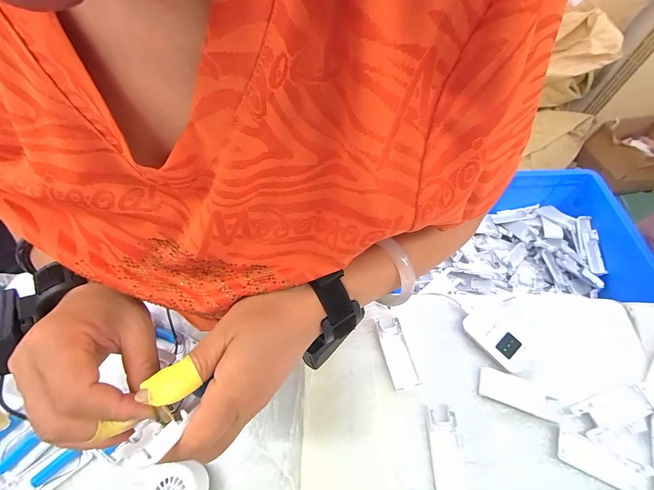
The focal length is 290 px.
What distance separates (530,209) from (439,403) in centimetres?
63.4

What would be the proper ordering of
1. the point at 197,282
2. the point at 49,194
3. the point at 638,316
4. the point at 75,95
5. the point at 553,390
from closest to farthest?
the point at 75,95, the point at 49,194, the point at 197,282, the point at 553,390, the point at 638,316

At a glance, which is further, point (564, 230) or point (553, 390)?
point (564, 230)

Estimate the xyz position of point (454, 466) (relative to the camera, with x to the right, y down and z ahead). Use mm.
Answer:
(161, 280, 372)

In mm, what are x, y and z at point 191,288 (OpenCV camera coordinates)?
(-100, 32, 217)

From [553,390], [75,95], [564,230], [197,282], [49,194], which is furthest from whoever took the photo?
[564,230]

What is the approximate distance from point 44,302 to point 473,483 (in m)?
0.484

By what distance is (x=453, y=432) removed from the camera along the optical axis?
1.285ft

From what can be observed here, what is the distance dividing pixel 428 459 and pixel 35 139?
0.485 meters

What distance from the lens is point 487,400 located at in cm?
41.5

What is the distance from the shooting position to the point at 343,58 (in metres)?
0.129

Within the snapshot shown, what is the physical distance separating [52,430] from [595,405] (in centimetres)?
58.6

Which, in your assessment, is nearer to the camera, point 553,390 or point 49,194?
point 49,194

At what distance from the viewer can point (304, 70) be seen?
0.448ft

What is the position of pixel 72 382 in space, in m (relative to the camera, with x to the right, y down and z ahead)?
(-0.140, 0.076, 0.162)

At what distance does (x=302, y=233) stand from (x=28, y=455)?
1.575 feet

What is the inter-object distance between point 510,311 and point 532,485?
0.230 meters

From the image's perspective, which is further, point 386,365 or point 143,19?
point 386,365

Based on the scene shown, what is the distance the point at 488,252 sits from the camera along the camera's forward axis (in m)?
0.693

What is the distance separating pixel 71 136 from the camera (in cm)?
15.2

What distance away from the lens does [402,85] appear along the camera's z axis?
137mm

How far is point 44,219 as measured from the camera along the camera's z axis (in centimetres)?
19.5

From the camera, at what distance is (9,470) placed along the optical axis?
1.185 ft
